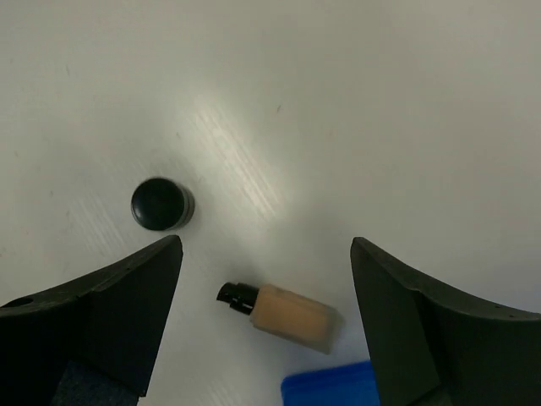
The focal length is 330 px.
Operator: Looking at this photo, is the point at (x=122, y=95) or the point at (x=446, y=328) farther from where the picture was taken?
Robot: The point at (x=122, y=95) is further away.
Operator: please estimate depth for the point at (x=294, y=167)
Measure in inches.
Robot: Roughly 11.7 inches.
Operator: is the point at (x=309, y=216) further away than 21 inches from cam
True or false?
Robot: False.
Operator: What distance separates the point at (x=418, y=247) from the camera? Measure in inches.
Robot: Somewhere near 11.4 inches.
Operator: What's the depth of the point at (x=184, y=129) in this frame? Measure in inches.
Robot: The camera is 12.0 inches from the point at (x=184, y=129).
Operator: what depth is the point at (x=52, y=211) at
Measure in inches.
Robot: Around 12.0 inches.
